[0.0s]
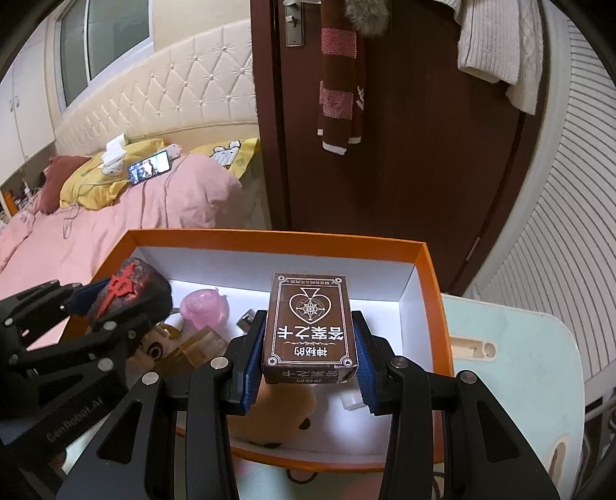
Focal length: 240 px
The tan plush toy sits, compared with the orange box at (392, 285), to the left in the photo.
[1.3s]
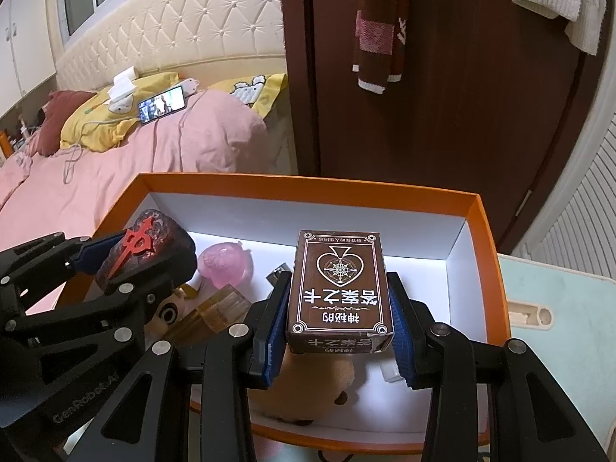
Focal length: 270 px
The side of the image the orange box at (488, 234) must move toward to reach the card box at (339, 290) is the left.
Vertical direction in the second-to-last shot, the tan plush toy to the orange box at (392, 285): up.
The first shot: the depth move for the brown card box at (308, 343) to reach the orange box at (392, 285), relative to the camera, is farther
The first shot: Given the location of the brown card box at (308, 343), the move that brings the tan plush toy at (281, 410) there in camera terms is 1 centimetre to the right, 5 centimetres up and 1 centimetre back.
